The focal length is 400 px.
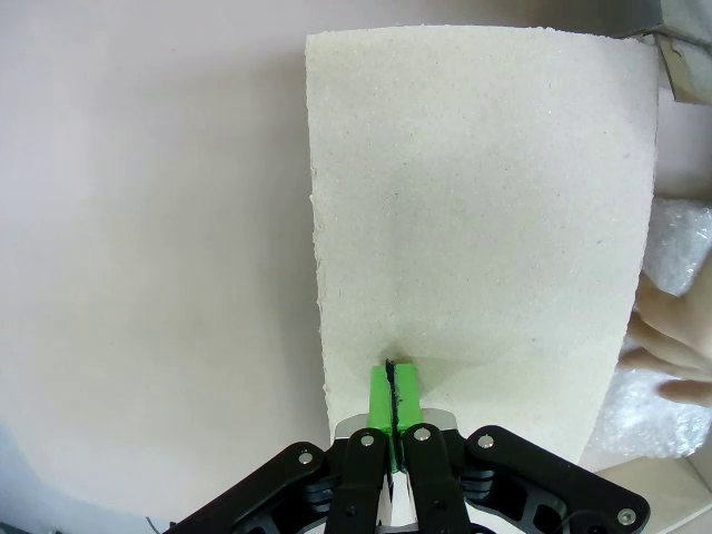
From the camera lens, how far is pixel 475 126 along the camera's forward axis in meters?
0.106

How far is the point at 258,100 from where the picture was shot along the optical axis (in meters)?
0.189

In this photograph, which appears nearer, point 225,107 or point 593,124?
point 593,124

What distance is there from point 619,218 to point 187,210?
0.689ft

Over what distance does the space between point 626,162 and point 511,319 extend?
2.58 inches

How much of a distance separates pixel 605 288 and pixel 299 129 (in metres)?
0.162

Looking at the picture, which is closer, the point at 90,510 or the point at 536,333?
the point at 536,333

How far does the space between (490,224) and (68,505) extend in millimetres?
548

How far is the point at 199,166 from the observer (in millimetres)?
202

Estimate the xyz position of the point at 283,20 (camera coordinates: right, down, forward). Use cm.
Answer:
(-4.1, -13.6, 17.2)

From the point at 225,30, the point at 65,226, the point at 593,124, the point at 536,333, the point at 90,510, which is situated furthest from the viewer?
the point at 90,510

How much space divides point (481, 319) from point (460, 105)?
0.230 feet

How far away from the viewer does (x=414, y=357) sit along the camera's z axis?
14.2 cm

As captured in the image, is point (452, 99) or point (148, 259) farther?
point (148, 259)

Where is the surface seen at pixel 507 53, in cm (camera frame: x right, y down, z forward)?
(4.1, -6.6, 9.6)

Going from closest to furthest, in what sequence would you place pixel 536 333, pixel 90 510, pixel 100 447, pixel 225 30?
1. pixel 536 333
2. pixel 225 30
3. pixel 100 447
4. pixel 90 510

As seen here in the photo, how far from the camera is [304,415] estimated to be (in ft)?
0.898

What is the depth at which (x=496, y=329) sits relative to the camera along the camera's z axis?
13.3cm

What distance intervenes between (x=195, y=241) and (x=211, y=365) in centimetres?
8.7

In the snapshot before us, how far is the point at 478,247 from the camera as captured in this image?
0.399 feet

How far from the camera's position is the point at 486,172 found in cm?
11.1

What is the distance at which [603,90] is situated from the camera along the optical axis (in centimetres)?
9.4

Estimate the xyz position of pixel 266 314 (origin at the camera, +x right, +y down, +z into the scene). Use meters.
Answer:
(-0.059, 0.018, 0.240)
